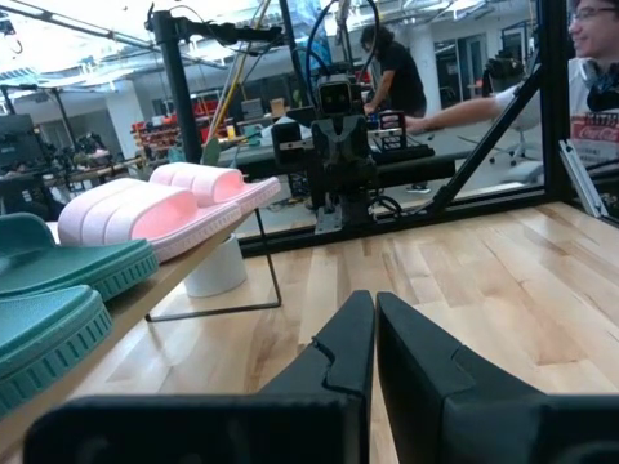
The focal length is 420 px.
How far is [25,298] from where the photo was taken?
24.3cm

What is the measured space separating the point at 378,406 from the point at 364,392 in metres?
0.390

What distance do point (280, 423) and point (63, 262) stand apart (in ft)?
1.135

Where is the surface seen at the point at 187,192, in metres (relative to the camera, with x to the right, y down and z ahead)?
(-0.126, -0.041, 0.445)

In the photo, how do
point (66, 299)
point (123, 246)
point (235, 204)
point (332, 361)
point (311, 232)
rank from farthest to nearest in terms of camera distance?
1. point (311, 232)
2. point (235, 204)
3. point (123, 246)
4. point (66, 299)
5. point (332, 361)

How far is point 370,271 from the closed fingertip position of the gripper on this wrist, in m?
0.619

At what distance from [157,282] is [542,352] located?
399 mm

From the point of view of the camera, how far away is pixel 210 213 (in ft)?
1.376

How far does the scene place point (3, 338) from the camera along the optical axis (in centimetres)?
19.4

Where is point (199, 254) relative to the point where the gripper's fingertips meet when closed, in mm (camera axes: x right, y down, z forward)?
(-120, 1, 292)

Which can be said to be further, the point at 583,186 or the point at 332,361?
the point at 583,186

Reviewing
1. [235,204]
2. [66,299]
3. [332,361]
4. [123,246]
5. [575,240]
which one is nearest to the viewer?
[332,361]

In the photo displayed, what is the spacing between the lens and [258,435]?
3.6 cm

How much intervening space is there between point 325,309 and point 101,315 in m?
0.446

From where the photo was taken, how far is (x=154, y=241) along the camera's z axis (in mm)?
363

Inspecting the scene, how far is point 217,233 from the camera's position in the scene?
42.9cm

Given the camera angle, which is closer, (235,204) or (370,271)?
(235,204)

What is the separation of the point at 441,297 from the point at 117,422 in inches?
23.67

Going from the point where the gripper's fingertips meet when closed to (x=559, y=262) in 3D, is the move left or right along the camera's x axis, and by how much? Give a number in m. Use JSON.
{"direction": "right", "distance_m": 0.359}

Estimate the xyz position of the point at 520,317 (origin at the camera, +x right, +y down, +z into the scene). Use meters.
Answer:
(0.266, 0.108, 0.507)

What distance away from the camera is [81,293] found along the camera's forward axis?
215 millimetres

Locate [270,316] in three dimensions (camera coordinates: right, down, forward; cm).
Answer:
(-6.1, 13.3, 66.2)

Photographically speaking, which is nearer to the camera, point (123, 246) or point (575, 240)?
point (123, 246)

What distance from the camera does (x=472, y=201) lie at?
914 millimetres

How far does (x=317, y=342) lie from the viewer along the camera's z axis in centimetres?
7.4

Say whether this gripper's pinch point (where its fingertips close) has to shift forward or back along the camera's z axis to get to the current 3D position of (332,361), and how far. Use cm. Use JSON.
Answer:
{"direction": "back", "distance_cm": 4.1}

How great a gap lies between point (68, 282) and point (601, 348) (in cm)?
49.6
